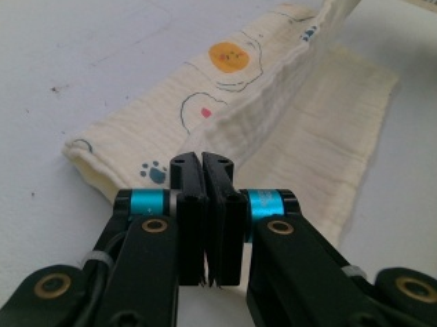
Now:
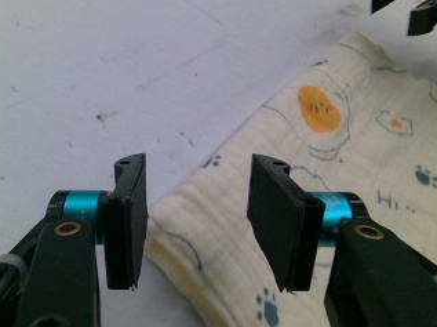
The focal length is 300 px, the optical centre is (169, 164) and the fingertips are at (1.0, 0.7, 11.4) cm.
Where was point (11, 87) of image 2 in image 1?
out of view
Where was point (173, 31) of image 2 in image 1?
[123, 19]
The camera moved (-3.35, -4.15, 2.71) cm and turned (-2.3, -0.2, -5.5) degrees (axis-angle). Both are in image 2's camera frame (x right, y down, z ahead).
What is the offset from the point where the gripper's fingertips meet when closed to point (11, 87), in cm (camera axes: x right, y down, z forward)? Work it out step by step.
Same point in image 1: out of view, so can't triangulate
Depth by eye ≈ 18.9 cm
Right of the camera = (x - centre x) · depth / focal length = (11 - 169) · 18.9 / 300 = -10.0 cm
Down from the camera = (y - centre y) · depth / focal length = (87 - 164) · 18.9 / 300 = -4.9 cm
Offset = (right, down, depth) - fingertips = (-10.0, -4.9, 18.9) - (1.0, 0.7, 11.4) = (-11.0, -5.6, 7.5) cm
Is that point where the fingertips would close? no
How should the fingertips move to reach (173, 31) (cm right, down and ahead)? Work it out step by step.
Same point in image 1: (123, 19)
Lens distortion: small
Without the rotation = (123, 19) rotated by (2.3, 0.2, 5.5) degrees = (138, 0)
Disparity in x = 138 - 173 = -35 px
Pixels from centre = 138 - 169 = -31 px
Depth = (focal length · move right - pixels from centre · move ahead) / disparity = (300 · (-3.35) - (-31) · 2.71) / (-35) = (-1005 - (-84.01)) / (-35) = -920.99 / (-35) = 26.3 cm
Right of the camera = (x - centre x) · depth / focal length = (173 - 169) · 26.3 / 300 = 0.4 cm
Down from the camera = (y - centre y) · depth / focal length = (31 - 164) · 26.3 / 300 = -11.7 cm
Offset = (right, down, depth) - fingertips = (0.4, -11.7, 26.3) - (1.0, 0.7, 11.4) = (-0.6, -12.4, 14.9) cm
Is that point where the fingertips would close? no
